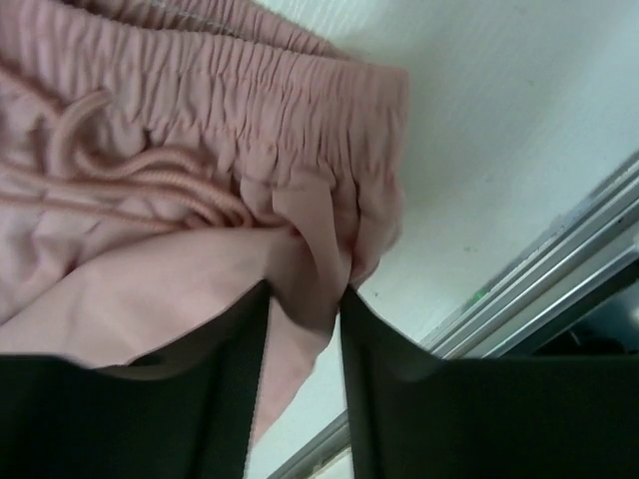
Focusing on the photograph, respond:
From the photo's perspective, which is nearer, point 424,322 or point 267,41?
point 267,41

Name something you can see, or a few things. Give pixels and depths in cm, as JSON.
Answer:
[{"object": "drawstrings", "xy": [131, 191], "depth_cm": 14.8}]

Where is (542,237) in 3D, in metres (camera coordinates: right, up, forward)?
(0.109, 0.004, 0.190)

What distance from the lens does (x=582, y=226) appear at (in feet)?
0.613

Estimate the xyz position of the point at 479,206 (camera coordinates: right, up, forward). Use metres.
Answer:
(0.073, 0.018, 0.178)

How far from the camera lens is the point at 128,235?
16.1 centimetres

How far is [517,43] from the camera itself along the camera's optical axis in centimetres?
13.4

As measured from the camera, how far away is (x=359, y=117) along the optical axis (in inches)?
5.38

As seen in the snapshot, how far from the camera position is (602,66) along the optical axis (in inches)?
5.48

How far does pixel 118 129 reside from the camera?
14.1 cm

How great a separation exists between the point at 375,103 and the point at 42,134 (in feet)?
0.395

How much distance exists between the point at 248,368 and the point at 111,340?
0.392ft

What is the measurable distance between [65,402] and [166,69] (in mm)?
124

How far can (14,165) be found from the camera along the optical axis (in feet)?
0.470

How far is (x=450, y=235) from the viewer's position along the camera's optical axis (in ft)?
0.618

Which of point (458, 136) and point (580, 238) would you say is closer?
point (458, 136)

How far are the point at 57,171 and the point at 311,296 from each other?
0.344 feet
